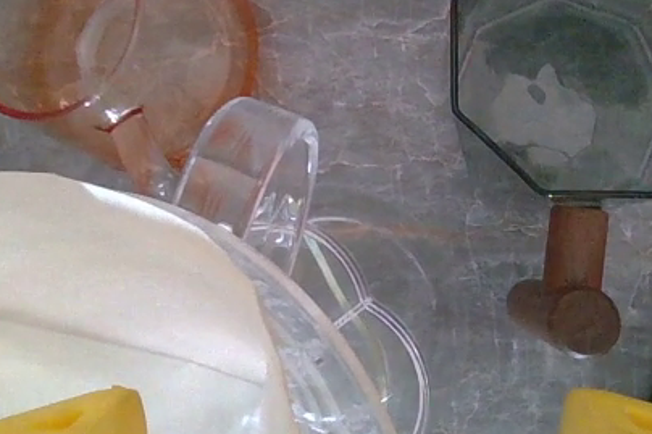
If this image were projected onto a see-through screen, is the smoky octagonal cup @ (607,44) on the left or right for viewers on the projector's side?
right
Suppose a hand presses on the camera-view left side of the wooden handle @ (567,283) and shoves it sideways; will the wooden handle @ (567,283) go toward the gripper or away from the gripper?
away from the gripper
